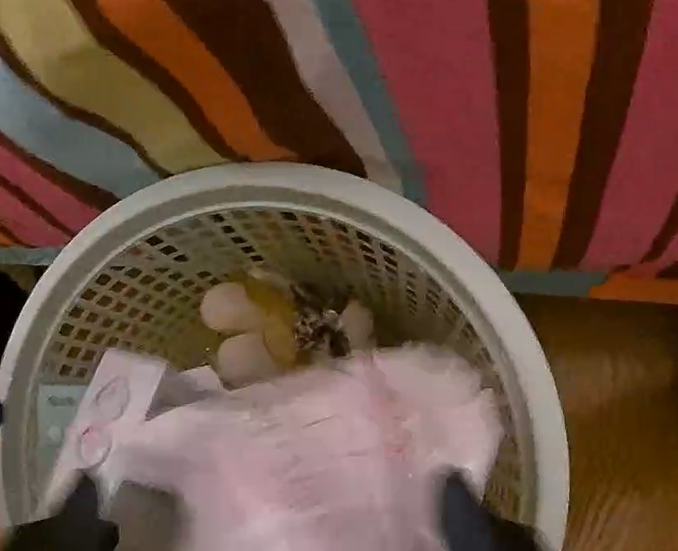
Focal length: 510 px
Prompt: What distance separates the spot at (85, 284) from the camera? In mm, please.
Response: roughly 212 millimetres

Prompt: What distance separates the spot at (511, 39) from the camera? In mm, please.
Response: roughly 105 millimetres

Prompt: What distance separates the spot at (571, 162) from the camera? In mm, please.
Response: roughly 145 millimetres

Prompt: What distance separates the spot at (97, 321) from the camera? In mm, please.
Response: roughly 229 millimetres

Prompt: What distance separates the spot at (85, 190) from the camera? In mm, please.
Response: roughly 208 millimetres

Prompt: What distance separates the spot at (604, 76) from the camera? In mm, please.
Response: roughly 107 millimetres

